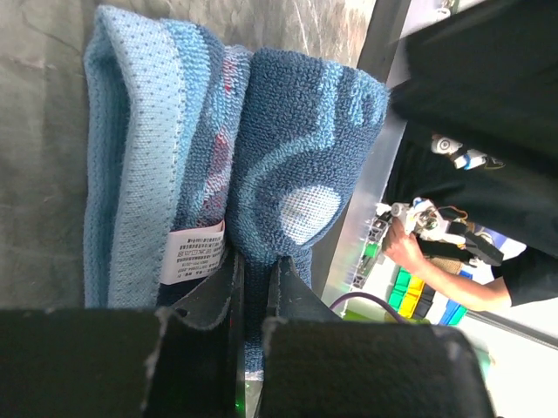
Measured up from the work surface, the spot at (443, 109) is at 74 mm.
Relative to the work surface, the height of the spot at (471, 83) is 79 mm.
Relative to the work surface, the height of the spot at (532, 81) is 93 mm.
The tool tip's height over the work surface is 23 mm.
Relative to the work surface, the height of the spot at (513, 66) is 87 mm.
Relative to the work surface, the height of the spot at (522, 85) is 91 mm.
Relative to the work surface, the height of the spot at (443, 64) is 71 mm.
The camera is 77 mm above the work surface.
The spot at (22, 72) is 0 mm above the work surface.
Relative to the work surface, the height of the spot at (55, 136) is 0 mm.
